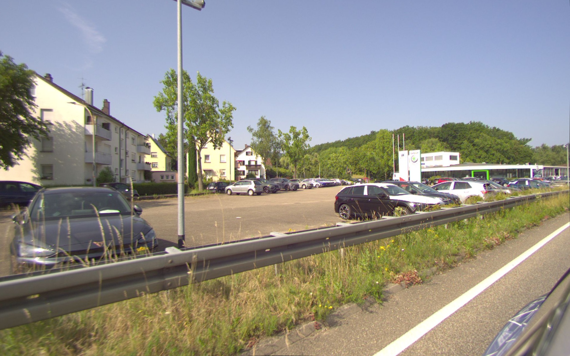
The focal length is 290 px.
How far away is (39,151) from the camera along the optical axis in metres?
29.5

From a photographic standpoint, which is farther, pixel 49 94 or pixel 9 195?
pixel 49 94

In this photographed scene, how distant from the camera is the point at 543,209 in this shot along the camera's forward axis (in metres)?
10.9

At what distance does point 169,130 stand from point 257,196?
1085cm

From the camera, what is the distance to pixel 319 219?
39.6ft

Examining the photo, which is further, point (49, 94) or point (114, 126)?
point (114, 126)

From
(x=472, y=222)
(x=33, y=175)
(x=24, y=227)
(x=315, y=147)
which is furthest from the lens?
(x=315, y=147)

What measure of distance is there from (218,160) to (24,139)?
3503 centimetres

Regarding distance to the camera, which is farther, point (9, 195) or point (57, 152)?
point (57, 152)

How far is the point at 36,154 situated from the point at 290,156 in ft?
122

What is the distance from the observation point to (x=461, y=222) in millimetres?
7301

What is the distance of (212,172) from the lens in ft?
190

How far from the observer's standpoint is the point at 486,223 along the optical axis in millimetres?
7672

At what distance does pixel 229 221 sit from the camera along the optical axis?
11254 mm

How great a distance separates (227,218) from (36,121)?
95.9 ft

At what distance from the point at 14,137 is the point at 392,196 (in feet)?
95.2

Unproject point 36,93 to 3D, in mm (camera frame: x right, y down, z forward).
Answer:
(-24526, -7883, 29606)

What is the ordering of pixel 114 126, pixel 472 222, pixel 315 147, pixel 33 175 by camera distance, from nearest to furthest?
pixel 472 222
pixel 33 175
pixel 114 126
pixel 315 147

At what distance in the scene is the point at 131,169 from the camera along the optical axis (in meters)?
45.2

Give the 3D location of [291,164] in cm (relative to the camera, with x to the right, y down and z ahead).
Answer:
(219, -189, 5946)

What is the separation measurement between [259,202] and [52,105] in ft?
82.7

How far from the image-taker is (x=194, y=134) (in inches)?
1114

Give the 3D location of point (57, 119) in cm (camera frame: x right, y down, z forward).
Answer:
(-2268, -539, 2990)
